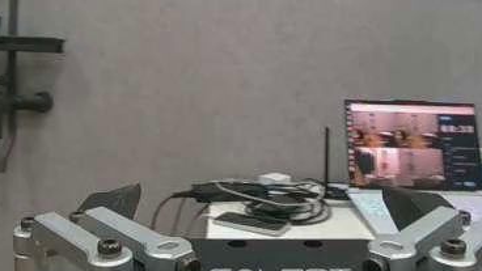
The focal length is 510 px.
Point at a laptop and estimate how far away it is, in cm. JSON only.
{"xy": [405, 144], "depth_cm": 130.5}
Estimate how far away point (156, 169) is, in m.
1.499
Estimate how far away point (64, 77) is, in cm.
148.3
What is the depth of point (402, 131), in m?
1.315
